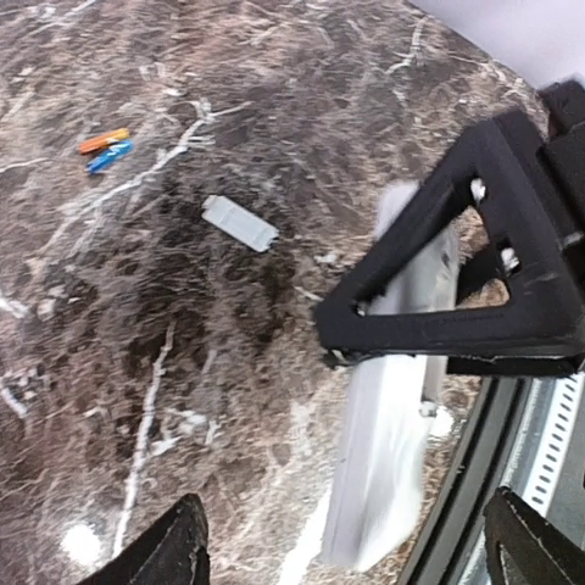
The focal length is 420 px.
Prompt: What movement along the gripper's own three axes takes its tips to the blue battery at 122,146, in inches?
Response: Move 7.2 inches left, 3.0 inches up and 10.3 inches forward.

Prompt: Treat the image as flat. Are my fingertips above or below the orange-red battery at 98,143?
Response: The fingertips appear below the orange-red battery at 98,143 in the image.

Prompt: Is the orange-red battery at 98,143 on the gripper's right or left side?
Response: It's left for the orange-red battery at 98,143.

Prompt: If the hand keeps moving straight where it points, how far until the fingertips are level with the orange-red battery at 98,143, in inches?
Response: Something like 10.1 inches.

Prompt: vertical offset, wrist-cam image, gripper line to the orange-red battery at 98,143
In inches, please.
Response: Estimate: 3.3 inches up.

